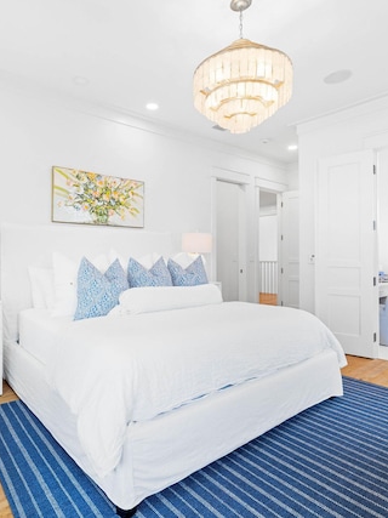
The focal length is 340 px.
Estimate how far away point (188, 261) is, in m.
3.86
